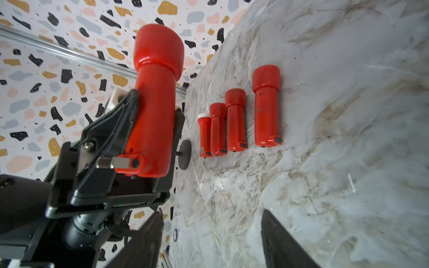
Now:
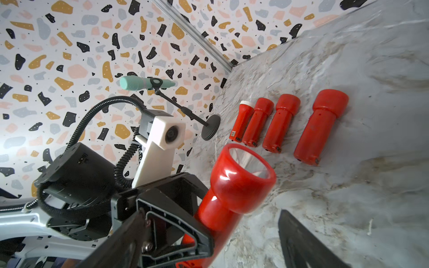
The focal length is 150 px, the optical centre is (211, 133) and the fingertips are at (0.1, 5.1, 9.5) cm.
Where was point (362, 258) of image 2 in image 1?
[362, 223]
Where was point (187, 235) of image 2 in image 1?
out of view
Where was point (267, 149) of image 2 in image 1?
[234, 150]
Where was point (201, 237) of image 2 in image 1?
out of view
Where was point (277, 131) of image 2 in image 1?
[236, 128]
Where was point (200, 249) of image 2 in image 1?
out of view
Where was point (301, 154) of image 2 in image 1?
[262, 139]
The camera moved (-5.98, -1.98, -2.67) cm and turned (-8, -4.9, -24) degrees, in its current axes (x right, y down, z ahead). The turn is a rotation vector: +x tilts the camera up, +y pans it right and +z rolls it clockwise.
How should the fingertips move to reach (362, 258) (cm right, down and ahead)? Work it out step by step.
Match in image 1: (362, 223)
Lens distortion: small
With the camera's turn undone = (362, 223) rotated by (8, 4.9, 24) degrees = (326, 256)
Shift in x = 326 − 362 = -36 px
Pixels from centre = 326 − 211 = 115 px
Depth = (focal length × move right − pixels from centre × move ahead) ÷ shift = (150 × (-5.98) − 115 × (-2.67)) ÷ (-36) = (-897 − (-307.05)) ÷ (-36) = -589.95 ÷ (-36) = 16.4 cm
Right of the camera ≈ 16.6 cm
Down from the camera ≈ 12.8 cm
From the fingertips = (right, down, depth) − fingertips = (16.6, 12.8, 16.4) − (0.1, 5.1, 9.5) = (16.5, 7.7, 6.9) cm
Between the fingers? no
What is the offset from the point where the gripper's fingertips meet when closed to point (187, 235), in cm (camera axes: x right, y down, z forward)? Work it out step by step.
Match in image 1: out of view, so can't triangulate
Estimated depth ≈ 13.2 cm
Right of the camera ≈ -2.1 cm
Down from the camera ≈ 8.4 cm
From the fingertips = (right, down, depth) − fingertips = (-2.1, 8.4, 13.2) − (0.1, 5.1, 9.5) = (-2.2, 3.3, 3.7) cm
Between the fingers? no
